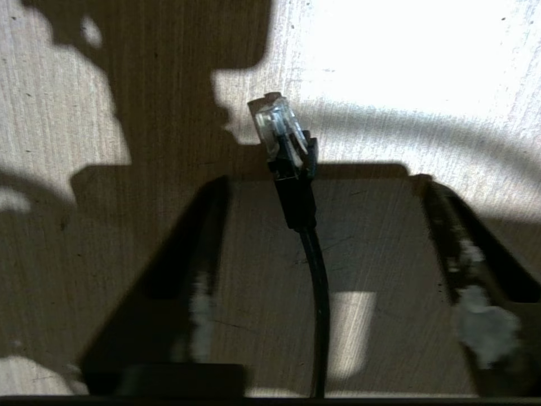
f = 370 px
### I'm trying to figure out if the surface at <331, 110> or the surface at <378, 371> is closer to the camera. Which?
The surface at <331, 110> sits closer.

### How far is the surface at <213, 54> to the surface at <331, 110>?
~4.1 centimeters

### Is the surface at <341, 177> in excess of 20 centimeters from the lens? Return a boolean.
false

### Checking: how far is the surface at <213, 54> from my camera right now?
Roughly 11.7 centimeters from the viewpoint.

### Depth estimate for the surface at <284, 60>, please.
11.6 centimeters.

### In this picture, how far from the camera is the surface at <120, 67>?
About 12.1 centimeters from the camera.

